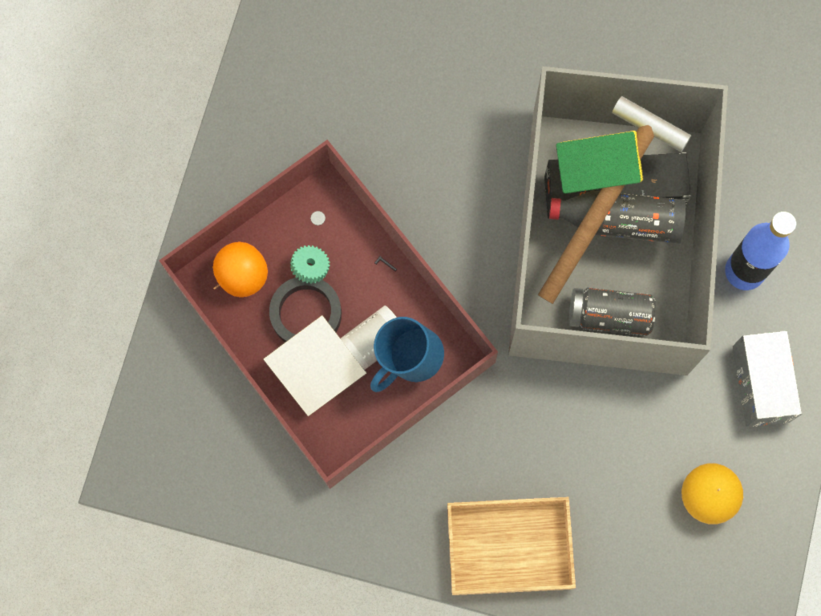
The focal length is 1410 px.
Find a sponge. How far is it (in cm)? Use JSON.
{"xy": [599, 162], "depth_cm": 193.8}
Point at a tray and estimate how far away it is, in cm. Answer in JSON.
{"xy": [511, 546], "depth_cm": 197.6}
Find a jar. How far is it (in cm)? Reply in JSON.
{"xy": [612, 311], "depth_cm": 199.7}
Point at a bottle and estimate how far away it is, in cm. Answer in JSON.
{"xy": [760, 252], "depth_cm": 191.9}
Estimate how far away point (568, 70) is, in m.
1.97
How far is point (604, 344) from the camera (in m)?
1.91
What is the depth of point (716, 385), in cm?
203.3
